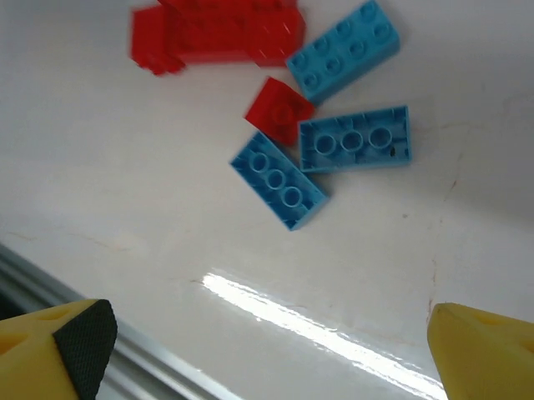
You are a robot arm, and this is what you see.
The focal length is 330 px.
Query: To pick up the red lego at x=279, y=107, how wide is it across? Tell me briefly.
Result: About 3.1 cm, judging by the image.
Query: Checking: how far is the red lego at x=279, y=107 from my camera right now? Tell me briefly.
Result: Somewhere near 20.8 cm.
